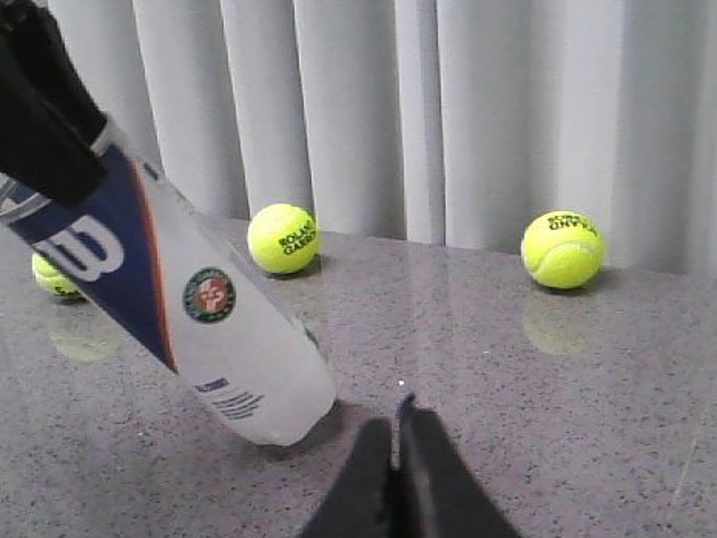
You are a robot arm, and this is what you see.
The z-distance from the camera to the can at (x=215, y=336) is 40.1 cm.
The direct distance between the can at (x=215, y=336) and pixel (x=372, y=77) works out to 44.4 cm.
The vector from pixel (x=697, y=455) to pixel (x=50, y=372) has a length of 46.0 cm.
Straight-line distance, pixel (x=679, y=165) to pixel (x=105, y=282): 51.2 cm.
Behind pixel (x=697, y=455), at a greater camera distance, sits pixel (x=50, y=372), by 16.6 cm.
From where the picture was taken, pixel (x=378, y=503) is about 8.7 cm away.
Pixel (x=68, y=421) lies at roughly 52.4 cm from the camera.
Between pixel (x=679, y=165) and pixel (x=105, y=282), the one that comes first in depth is pixel (x=105, y=282).
